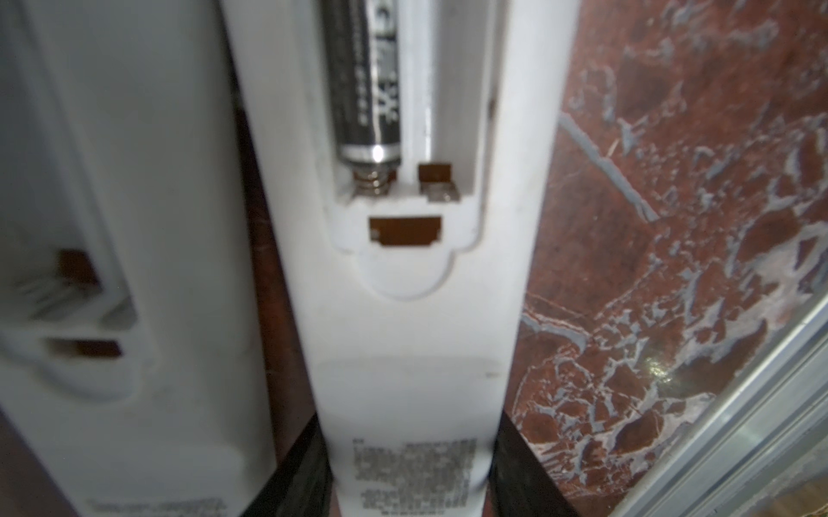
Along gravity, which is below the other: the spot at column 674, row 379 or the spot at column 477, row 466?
The spot at column 674, row 379.
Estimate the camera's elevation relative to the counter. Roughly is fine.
66 millimetres.
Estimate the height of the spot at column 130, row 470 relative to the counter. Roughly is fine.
19 millimetres.
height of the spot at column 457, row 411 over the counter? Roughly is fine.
21 millimetres.
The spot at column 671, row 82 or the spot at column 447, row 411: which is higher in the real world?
The spot at column 447, row 411.
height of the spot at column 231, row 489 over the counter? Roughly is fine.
18 millimetres.
